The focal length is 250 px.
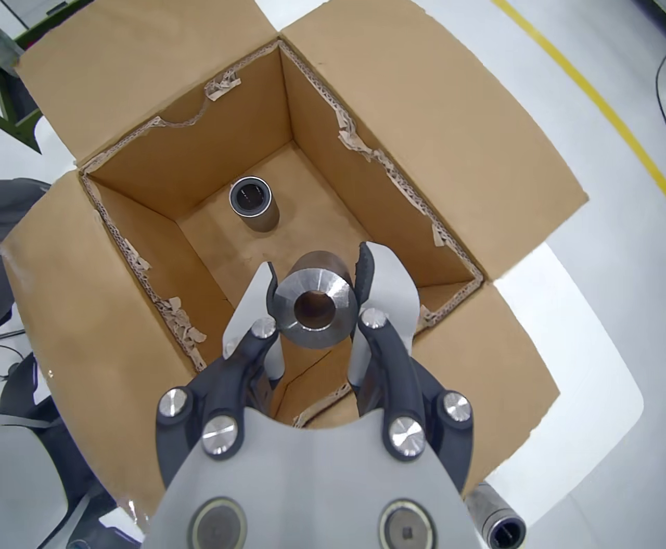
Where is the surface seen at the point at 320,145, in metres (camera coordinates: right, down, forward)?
(-0.003, -0.148, 0.308)

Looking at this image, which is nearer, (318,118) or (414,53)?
(414,53)

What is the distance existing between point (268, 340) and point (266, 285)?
27mm

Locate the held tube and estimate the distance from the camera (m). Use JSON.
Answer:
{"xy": [315, 305], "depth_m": 0.107}

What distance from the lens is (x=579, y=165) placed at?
2.957ft

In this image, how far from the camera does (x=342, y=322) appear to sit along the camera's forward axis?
10.3cm

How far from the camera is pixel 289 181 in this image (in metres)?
0.370

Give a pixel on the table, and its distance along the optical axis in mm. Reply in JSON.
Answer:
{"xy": [573, 312], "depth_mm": 344}

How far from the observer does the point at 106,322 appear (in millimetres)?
191

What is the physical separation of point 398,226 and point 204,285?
239mm

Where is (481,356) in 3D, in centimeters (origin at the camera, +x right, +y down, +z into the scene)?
(12.7, 7.5, 19.1)

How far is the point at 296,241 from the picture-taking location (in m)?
0.358

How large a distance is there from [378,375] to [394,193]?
0.615ft

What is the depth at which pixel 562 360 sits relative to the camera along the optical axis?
33.4 cm

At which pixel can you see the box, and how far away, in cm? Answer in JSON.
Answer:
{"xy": [333, 170], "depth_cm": 32.5}

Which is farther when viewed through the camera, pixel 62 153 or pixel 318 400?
pixel 62 153

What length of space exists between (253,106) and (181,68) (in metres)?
0.079

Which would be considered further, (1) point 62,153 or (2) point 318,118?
(1) point 62,153

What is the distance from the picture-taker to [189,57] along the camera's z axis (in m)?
0.218

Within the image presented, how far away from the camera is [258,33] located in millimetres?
226
